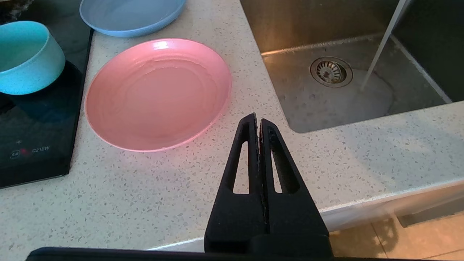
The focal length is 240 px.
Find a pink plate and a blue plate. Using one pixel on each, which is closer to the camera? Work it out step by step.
Pink plate: at (158, 93), depth: about 36.9 cm
Blue plate: at (131, 15), depth: about 47.2 cm
Comparison: 36.9 < 47.2
Closer: pink plate
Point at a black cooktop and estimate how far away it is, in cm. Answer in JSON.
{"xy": [33, 138], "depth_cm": 32.0}
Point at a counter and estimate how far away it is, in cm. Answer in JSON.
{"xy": [145, 195], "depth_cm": 27.6}
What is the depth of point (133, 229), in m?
0.257
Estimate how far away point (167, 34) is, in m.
0.440
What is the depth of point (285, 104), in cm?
60.1
